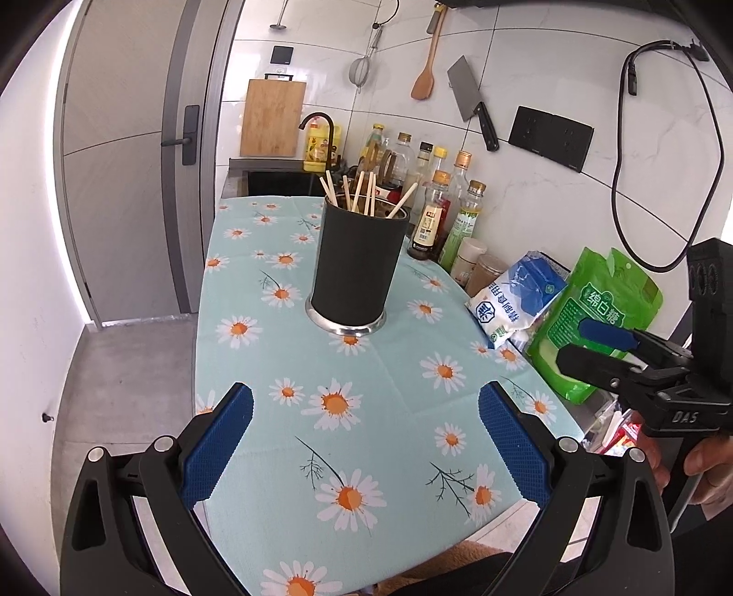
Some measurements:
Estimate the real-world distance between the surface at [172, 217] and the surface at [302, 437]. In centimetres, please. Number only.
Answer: 133.8
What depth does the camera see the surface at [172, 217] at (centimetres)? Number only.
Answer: 108.5
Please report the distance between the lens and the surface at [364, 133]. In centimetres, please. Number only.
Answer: 101.0
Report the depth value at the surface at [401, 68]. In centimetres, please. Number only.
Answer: 71.7
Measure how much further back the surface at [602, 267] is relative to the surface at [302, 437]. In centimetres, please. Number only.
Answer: 5.6
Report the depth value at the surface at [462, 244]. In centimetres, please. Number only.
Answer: 52.7
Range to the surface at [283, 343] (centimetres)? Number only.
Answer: 34.5
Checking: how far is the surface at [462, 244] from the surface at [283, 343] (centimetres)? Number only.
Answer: 38.3
